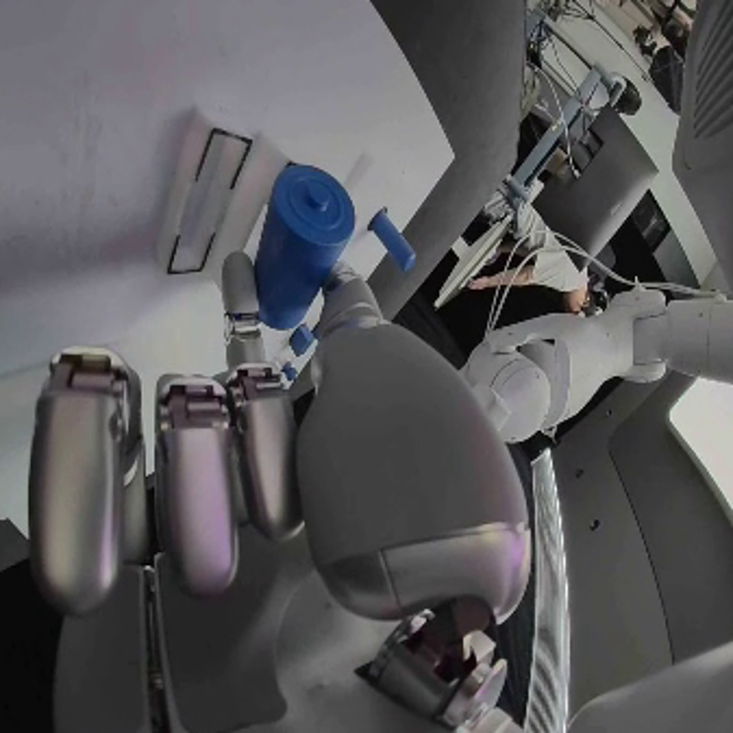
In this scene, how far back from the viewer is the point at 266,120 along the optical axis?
0.10m

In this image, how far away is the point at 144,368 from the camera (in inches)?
5.73

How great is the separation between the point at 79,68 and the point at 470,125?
327 millimetres

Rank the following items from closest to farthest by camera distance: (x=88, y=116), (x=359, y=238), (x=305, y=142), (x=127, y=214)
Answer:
(x=88, y=116) < (x=127, y=214) < (x=305, y=142) < (x=359, y=238)

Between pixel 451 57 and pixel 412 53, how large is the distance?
0.173ft

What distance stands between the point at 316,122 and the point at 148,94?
82 millimetres

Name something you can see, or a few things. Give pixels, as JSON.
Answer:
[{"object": "blue peg", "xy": [303, 244]}, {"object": "board", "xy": [72, 18]}]

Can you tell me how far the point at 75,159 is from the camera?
48mm

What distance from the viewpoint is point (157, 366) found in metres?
0.15

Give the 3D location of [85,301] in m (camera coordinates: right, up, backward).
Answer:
(-0.115, 0.021, -0.083)

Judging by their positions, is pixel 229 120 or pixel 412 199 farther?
pixel 412 199

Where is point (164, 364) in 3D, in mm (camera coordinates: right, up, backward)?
(-129, 0, -159)

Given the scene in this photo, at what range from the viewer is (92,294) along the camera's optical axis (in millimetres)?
84

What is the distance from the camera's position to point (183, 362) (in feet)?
0.58

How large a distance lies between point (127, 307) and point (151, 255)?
2.7 cm

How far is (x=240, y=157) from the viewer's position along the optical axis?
0.09 metres

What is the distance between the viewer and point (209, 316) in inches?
6.52

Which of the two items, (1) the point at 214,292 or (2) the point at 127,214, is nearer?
(2) the point at 127,214
